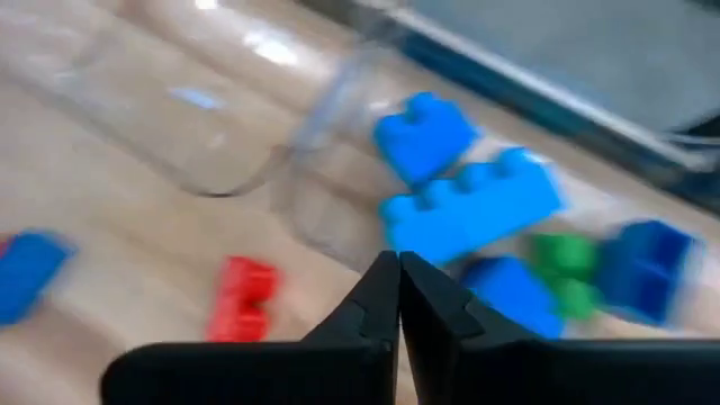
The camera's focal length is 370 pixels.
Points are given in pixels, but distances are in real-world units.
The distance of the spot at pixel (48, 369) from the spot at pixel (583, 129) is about 46.0 cm.
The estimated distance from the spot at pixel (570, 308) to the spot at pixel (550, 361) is 25.0 cm.
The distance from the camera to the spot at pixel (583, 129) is 30.8 cm.
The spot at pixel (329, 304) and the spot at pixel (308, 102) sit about 17.1 cm from each other.
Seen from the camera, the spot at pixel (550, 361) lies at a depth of 3.6 cm.
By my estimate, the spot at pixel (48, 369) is 27.0 cm from the camera.
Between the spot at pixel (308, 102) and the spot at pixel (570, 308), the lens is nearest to the spot at pixel (570, 308).
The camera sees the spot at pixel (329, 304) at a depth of 28.5 cm.
